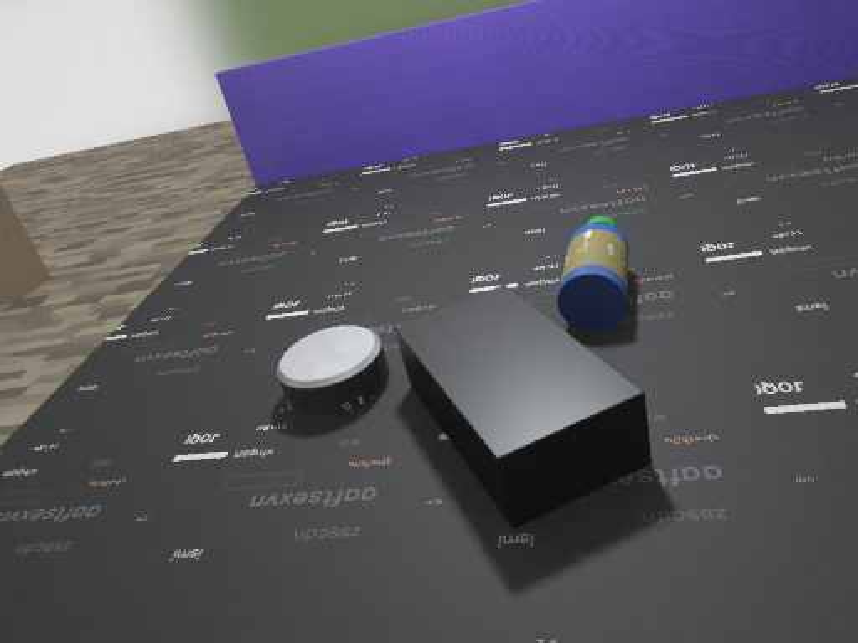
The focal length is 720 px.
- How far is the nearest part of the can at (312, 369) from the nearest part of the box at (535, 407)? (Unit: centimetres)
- 2cm
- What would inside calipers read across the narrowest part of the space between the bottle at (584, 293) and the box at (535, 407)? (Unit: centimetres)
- 3cm
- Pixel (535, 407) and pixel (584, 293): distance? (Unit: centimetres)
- 17cm
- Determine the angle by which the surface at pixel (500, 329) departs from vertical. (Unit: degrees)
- 90°
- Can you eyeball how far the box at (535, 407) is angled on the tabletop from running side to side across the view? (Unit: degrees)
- 69°
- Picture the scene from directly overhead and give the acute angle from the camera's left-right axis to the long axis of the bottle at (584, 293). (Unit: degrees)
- 75°
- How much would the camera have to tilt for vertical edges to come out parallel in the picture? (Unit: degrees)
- 29°
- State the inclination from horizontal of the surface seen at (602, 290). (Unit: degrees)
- 90°
